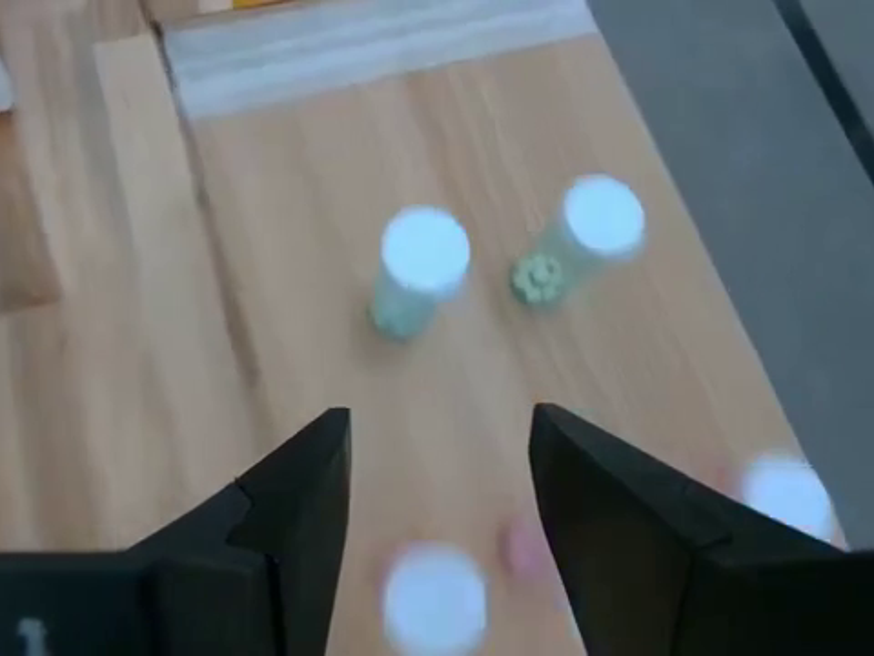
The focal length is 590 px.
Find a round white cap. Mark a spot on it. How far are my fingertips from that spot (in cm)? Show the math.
Where the fingertips would meet: pixel (444, 432), depth ≈ 10.9 cm
Round white cap: pixel (434, 594), depth ≈ 14.8 cm
Forward = object depth - fingertip depth = 14.8 - 10.9 = 3.9 cm
Right of the fingertips ≈ 0.1 cm
Down from the fingertips ≈ 4.8 cm
Distance = √(forward² + right² + down²) = √(3.9² + 0.1² + 4.8²) = 6.2 cm
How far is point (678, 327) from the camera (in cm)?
24.1
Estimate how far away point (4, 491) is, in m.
0.329
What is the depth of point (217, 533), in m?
0.061
